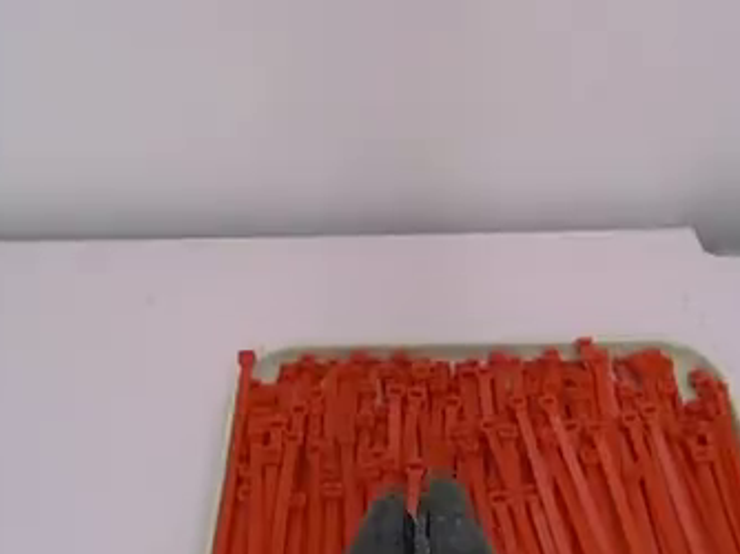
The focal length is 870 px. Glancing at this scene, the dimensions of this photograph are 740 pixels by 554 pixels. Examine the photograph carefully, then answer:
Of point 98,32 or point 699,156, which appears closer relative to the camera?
point 98,32

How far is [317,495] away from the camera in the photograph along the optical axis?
0.416 m

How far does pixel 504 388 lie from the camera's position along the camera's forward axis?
0.466 metres

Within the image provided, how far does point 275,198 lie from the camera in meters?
0.599

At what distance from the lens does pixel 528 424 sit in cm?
44.2

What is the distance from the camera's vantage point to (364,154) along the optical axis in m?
0.576

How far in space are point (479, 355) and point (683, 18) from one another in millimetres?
241

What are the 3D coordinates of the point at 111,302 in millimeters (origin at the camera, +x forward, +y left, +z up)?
(539, 157, -15)

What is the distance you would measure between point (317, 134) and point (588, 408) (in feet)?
0.817

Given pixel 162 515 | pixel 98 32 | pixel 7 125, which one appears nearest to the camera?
pixel 162 515

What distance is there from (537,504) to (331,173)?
0.271 meters

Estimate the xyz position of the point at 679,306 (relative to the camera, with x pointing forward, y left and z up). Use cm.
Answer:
(52.7, -19.1, -1.8)

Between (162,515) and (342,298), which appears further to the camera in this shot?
(342,298)

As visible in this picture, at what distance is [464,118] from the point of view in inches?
21.96

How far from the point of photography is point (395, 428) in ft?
1.455

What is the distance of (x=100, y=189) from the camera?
1.952 feet

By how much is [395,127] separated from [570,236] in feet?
0.461

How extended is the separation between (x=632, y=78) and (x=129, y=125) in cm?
32.6

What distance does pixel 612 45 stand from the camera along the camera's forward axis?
1.717ft

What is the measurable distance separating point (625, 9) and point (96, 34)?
323 mm

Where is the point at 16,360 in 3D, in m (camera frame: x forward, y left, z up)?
(0.503, 0.200, -0.046)

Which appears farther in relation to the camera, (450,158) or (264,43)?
(450,158)

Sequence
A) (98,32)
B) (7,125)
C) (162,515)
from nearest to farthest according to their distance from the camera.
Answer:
(162,515)
(98,32)
(7,125)
